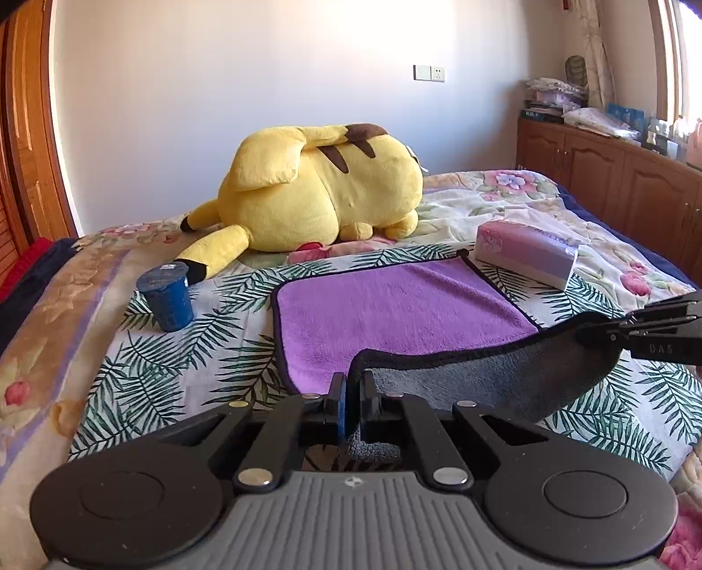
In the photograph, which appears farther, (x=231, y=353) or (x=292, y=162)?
(x=292, y=162)

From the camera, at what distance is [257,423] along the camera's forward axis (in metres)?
0.085

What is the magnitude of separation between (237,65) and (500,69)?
136.8cm

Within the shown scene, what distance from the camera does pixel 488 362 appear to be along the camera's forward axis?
208 mm

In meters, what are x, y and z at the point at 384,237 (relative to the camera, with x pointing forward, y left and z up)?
(0.637, -0.065, 0.092)

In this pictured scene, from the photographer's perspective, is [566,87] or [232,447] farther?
[566,87]

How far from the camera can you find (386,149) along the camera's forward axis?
576 mm

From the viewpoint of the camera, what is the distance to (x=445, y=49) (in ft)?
4.358

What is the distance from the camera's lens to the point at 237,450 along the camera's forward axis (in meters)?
0.074

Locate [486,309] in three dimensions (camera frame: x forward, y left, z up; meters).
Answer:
(0.365, -0.159, -0.028)

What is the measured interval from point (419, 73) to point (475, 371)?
5.402 ft

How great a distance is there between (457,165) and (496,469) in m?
1.830

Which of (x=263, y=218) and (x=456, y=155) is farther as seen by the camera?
(x=456, y=155)

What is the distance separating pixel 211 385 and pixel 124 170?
5.079 feet

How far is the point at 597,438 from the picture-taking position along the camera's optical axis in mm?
199

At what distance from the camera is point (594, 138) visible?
1.087 metres

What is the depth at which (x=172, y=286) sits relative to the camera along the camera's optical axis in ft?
1.100
